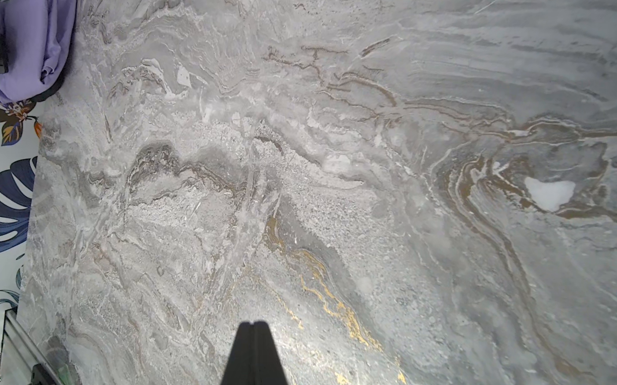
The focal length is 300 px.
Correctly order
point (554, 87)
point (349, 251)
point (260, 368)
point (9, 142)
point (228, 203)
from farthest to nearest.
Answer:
point (9, 142)
point (228, 203)
point (349, 251)
point (554, 87)
point (260, 368)

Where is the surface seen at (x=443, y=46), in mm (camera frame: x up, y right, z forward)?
(98, 94, 226)

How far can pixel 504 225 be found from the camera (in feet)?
0.695

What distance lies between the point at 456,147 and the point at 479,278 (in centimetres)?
8.1

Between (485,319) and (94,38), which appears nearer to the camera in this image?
(485,319)

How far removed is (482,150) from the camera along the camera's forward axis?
8.54 inches

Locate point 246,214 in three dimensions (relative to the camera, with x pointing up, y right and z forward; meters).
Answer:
(-0.020, -0.065, 0.297)

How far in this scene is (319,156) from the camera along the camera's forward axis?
26.5 cm

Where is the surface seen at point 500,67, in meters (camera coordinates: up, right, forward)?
(0.077, 0.122, 0.213)

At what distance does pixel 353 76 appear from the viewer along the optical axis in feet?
0.832

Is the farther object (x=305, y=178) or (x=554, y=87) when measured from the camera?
(x=305, y=178)

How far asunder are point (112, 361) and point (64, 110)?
0.431 metres

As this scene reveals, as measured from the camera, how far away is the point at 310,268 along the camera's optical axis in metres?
0.267

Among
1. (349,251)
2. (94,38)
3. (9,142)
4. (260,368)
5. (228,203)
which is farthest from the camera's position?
(9,142)

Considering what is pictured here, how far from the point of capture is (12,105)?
52.8 centimetres

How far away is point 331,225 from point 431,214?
0.075 metres

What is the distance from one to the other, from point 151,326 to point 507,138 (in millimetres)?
405

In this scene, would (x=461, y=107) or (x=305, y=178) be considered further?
(x=305, y=178)

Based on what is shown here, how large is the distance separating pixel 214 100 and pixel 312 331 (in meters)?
0.243

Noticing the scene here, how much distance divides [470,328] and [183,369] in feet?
0.954

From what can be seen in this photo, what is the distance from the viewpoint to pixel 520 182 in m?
0.209

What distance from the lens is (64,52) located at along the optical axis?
1.573 feet

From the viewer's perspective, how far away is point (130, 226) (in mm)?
385
